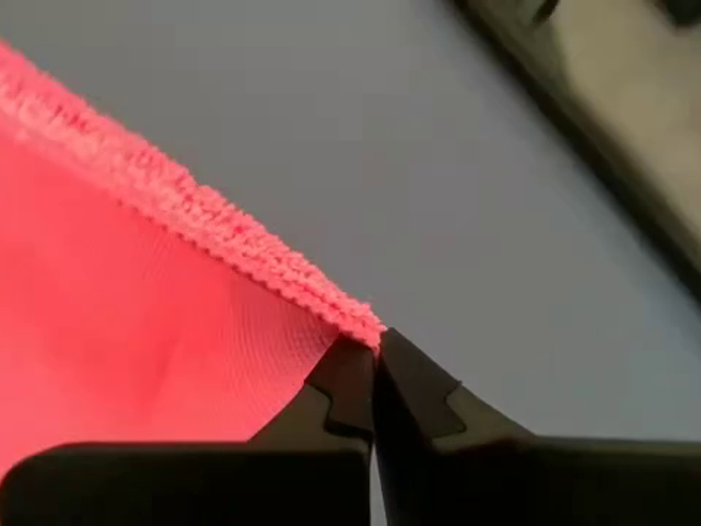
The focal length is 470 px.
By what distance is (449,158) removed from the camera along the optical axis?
281 mm

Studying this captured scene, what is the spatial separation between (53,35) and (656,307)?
1.198ft

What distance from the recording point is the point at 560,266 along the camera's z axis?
285mm

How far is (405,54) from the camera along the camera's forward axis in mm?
293

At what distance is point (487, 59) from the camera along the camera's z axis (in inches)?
12.58

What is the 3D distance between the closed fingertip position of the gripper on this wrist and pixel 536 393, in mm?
174

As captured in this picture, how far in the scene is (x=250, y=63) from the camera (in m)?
0.247

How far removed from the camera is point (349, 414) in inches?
2.56

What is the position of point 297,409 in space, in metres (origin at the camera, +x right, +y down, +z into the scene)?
(-0.008, 0.020, 0.065)

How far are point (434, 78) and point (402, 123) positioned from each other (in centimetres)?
4.6

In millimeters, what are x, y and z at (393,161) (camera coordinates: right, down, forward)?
(23, -56, 265)

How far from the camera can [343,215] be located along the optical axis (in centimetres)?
24.1

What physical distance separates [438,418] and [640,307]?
0.937ft

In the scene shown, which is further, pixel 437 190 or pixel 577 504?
pixel 437 190

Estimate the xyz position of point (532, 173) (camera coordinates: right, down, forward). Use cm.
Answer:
(11.3, -5.6, 30.2)

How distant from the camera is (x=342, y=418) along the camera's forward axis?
0.063 m

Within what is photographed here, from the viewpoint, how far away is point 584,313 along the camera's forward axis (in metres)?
0.279

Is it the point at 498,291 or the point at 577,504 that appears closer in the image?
the point at 577,504

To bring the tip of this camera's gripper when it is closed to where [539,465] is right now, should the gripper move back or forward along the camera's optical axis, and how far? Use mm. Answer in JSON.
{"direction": "back", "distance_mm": 74}

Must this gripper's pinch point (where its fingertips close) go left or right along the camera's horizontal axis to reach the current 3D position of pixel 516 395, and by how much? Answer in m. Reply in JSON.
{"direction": "right", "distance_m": 0.080}

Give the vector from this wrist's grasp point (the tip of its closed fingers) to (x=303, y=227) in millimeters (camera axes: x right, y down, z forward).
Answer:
(-27, -36, 120)

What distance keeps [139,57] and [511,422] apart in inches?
9.25

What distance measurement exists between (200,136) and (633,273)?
27.0 cm

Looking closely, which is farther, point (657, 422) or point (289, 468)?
point (657, 422)

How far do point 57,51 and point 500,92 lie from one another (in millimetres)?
255
